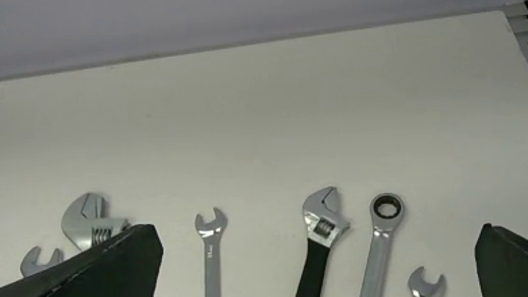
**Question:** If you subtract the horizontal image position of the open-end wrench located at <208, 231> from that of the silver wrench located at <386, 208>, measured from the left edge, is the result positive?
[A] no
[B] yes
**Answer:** [B] yes

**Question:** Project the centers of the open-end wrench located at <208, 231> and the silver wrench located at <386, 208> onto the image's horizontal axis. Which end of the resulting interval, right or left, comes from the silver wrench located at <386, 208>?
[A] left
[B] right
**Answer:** [B] right

